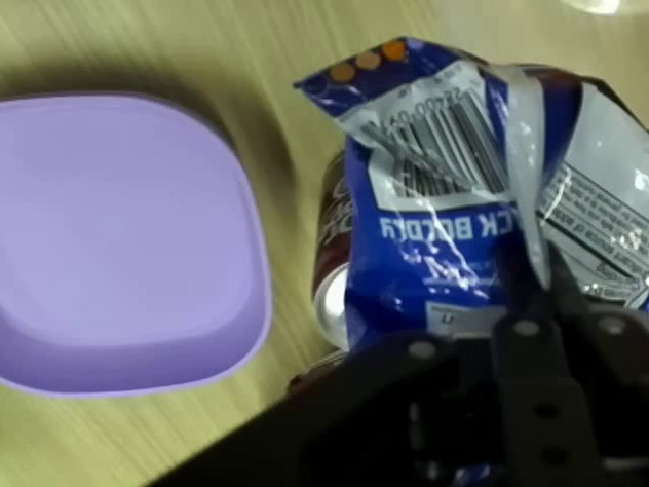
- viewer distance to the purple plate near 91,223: 423 mm
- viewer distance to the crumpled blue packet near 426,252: 155 mm
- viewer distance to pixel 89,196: 413 mm
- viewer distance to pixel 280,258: 435 mm
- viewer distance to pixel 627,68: 356 mm
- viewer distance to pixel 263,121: 388 mm
